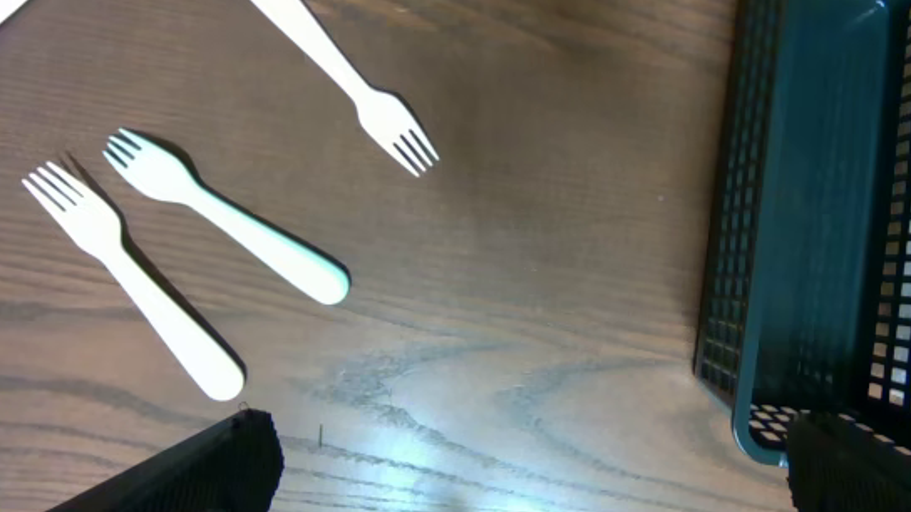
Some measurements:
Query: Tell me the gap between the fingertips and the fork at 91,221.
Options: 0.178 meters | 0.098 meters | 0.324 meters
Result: 0.324 meters
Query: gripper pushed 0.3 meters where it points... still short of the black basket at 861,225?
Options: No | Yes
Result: No
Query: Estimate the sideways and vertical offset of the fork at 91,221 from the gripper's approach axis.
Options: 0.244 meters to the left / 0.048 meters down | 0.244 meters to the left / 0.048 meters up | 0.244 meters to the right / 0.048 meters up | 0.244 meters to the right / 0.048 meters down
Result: 0.244 meters to the left / 0.048 meters down
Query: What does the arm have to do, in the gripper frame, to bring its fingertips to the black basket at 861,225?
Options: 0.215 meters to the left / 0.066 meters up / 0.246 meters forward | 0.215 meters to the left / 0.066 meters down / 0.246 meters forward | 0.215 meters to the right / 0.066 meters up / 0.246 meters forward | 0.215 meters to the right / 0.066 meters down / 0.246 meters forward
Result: 0.215 meters to the right / 0.066 meters down / 0.246 meters forward
